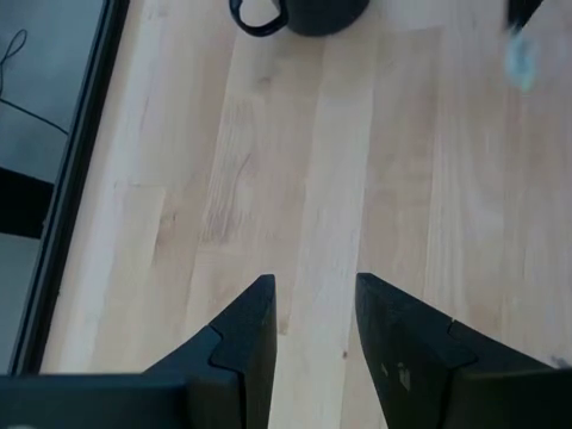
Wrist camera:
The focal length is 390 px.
depth at the spot at pixel (386,187) ... 29 centimeters.
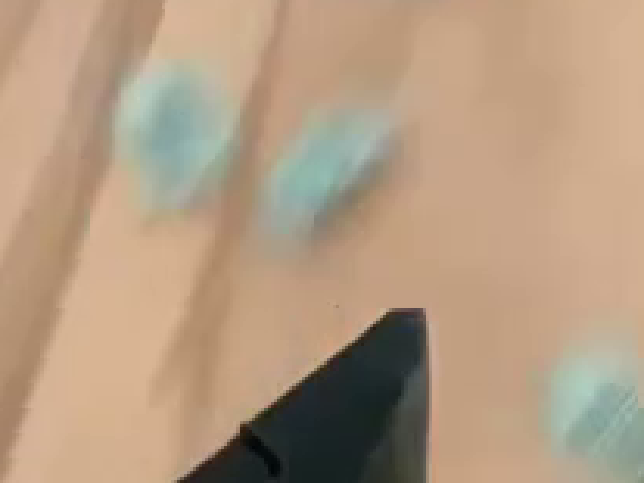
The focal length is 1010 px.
depth at the spot at pixel (437,334) ... 29 centimeters.
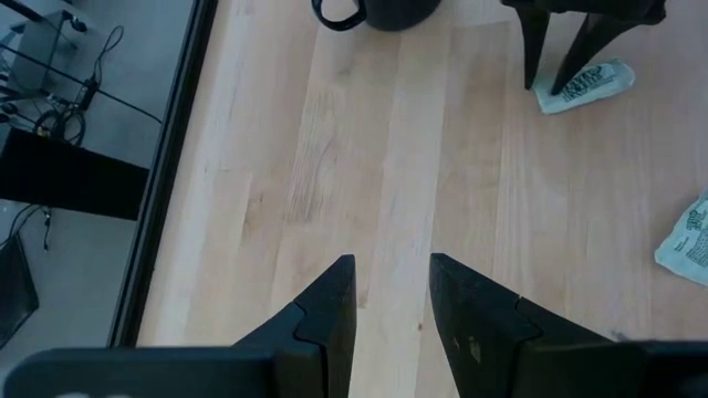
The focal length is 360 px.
depth at the spot at pixel (13,226) ... 219 centimeters.
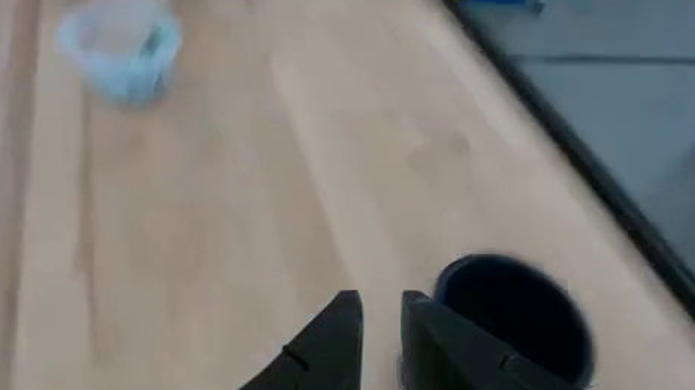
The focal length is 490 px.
depth at the spot at pixel (177,333) ... 32 centimeters.
